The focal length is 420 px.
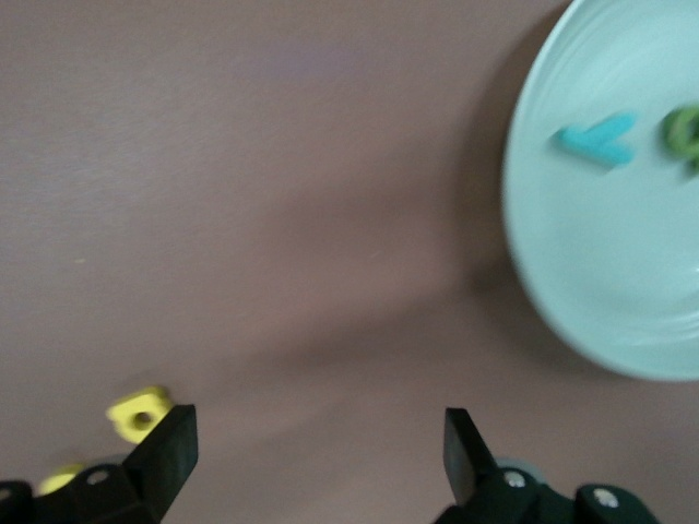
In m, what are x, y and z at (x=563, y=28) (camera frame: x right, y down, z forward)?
(0.082, -0.091, 0.163)

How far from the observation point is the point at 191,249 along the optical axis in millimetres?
195

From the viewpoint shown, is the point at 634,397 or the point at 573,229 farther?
the point at 634,397

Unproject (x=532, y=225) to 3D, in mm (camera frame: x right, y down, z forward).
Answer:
(82, -17, 191)

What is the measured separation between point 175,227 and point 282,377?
0.089 meters

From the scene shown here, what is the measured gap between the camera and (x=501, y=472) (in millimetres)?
108

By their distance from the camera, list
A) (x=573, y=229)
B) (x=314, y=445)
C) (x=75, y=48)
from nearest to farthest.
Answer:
(x=75, y=48) → (x=573, y=229) → (x=314, y=445)

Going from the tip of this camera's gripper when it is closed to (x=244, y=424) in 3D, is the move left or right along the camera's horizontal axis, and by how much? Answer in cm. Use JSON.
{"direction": "left", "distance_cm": 4.4}

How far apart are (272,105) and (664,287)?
0.695ft

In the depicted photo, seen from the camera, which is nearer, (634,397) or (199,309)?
(199,309)

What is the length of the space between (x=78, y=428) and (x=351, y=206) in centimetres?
17.5

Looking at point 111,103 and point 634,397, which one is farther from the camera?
point 634,397

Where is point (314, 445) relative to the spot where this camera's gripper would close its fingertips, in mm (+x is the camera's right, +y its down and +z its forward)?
(-9, 36, 58)

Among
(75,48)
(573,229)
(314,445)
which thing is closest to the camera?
(75,48)

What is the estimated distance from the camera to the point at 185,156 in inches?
7.31

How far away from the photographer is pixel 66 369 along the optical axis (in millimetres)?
202

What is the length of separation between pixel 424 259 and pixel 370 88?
82 mm

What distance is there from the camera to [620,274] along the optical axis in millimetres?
208

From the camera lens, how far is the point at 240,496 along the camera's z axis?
22.4 cm

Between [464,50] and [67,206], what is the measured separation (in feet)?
0.620

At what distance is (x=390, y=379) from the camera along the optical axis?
21.7cm

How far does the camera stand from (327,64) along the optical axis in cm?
18.2

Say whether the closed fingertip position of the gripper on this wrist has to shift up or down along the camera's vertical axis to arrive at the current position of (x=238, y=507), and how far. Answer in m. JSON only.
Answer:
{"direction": "down", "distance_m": 0.071}

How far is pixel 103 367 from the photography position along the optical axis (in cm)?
20.3

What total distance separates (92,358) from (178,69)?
0.460ft

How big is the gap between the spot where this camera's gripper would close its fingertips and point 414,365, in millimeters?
68

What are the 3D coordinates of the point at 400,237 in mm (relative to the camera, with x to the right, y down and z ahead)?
(23, -13, 201)
